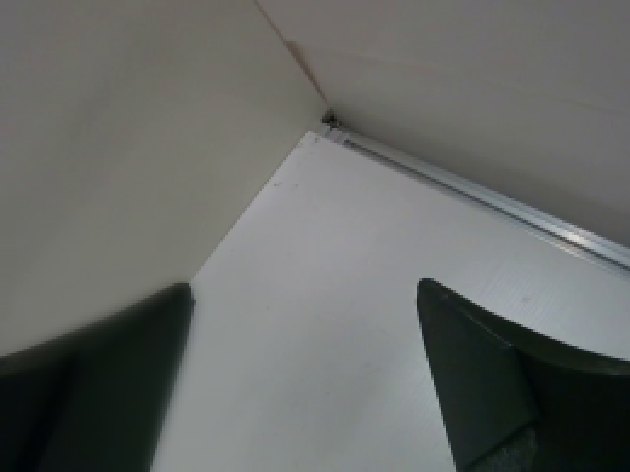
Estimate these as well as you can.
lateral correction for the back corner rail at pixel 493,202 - Right
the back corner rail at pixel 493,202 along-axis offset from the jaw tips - 25.2 centimeters
